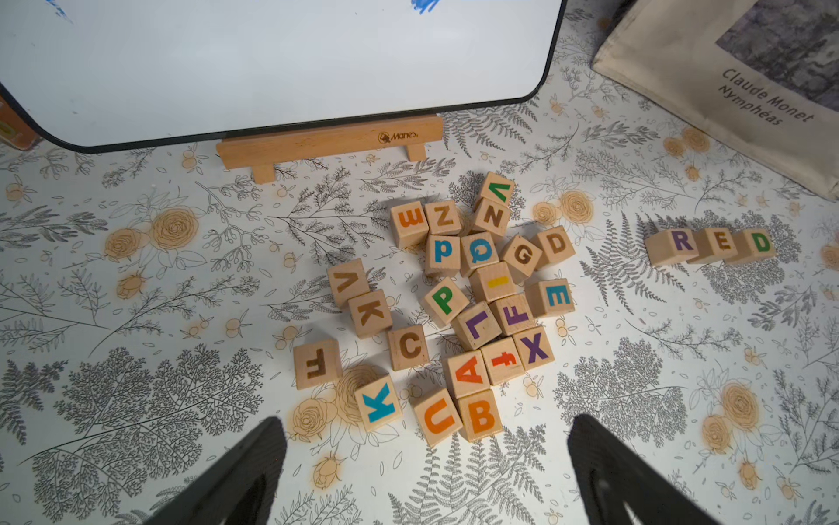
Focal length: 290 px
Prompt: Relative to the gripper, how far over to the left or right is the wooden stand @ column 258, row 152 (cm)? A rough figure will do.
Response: left 14 cm

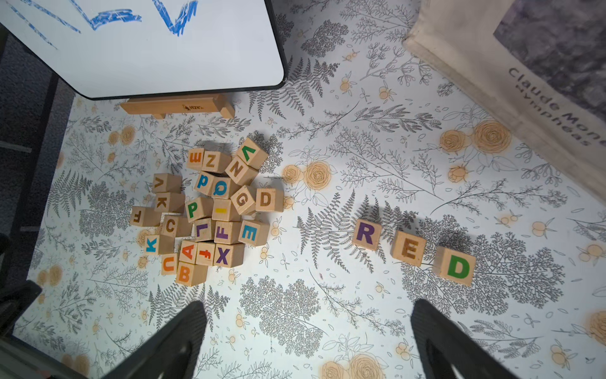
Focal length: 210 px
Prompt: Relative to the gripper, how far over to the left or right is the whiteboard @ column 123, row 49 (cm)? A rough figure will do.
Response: left 28 cm

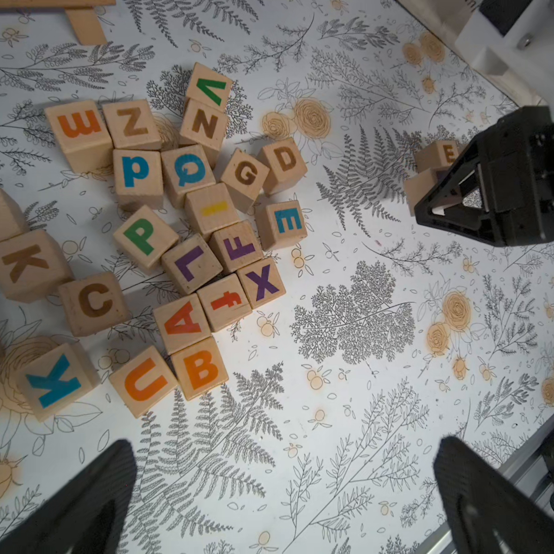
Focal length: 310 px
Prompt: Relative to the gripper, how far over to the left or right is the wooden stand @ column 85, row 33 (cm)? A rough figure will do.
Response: left 15 cm

